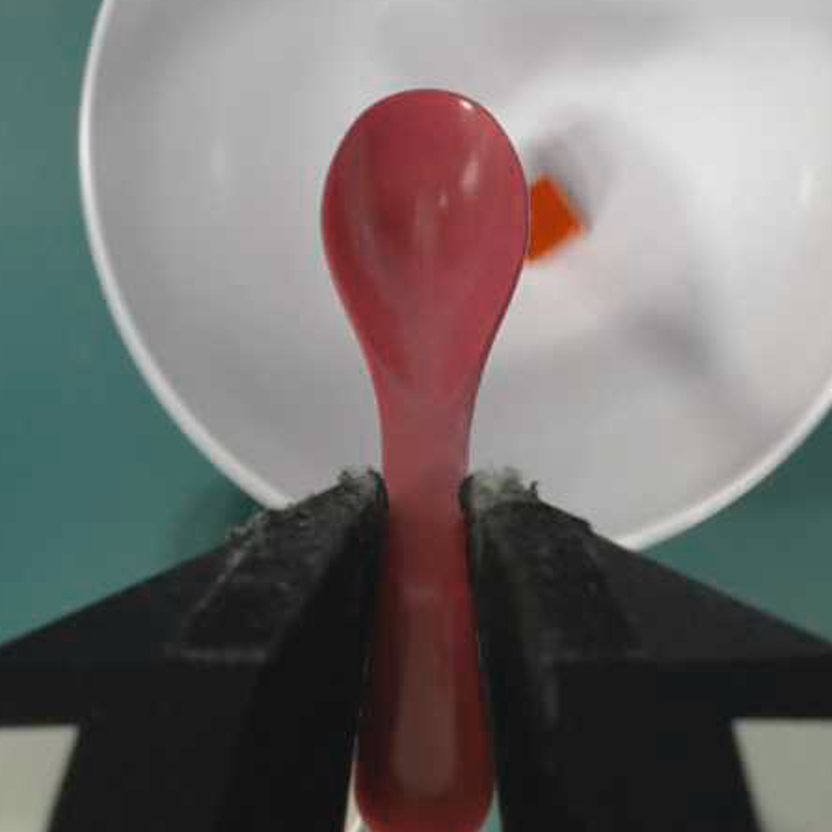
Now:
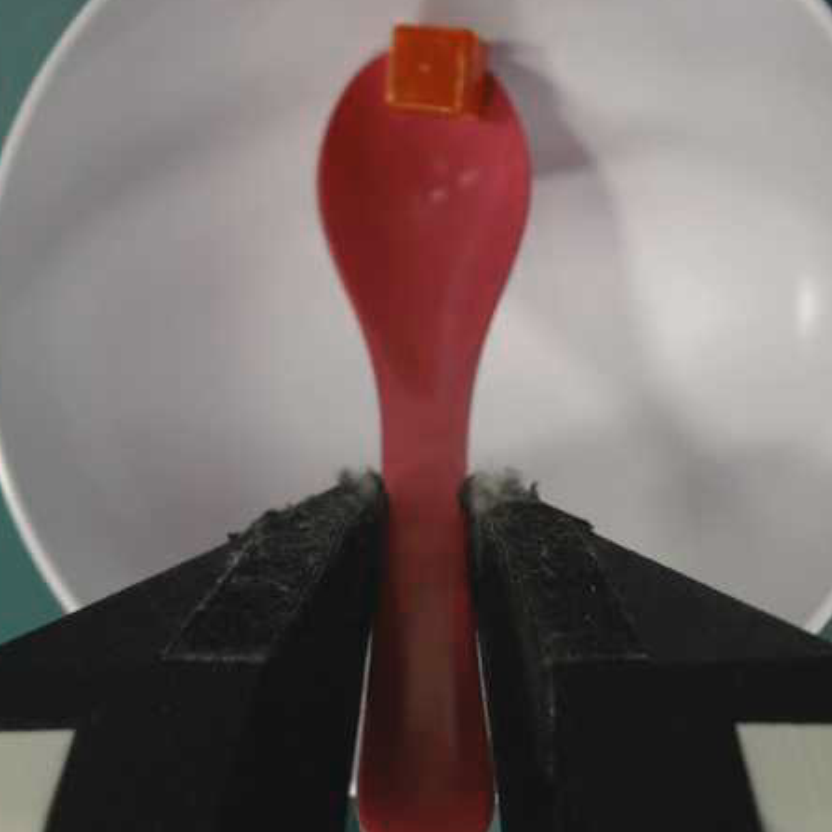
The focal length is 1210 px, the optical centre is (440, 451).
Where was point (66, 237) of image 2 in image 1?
[164, 40]
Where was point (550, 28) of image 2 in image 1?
out of view
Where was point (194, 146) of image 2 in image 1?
out of view
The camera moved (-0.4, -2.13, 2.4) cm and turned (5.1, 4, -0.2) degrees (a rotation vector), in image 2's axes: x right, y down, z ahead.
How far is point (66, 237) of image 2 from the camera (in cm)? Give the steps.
Same point in image 1: (164, 40)
Lens distortion: small
With the camera's turn undone = (164, 40) rotated by (-5.1, -4, 0.2) degrees = (83, 150)
Shift in y = 150 − 237 = -87 px
Pixels from centre = 150 − 451 = -301 px
Depth = (focal length × move down − pixels from centre × move ahead) / shift = (1210 × (-2.13) − (-301) × 2.4) / (-87) = (-2577.3 − (-722.4)) / (-87) = -1854.9 / (-87) = 21.3 cm
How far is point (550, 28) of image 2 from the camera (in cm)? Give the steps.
Same point in image 1: out of view, so can't triangulate
Depth by eye ≈ 21.4 cm
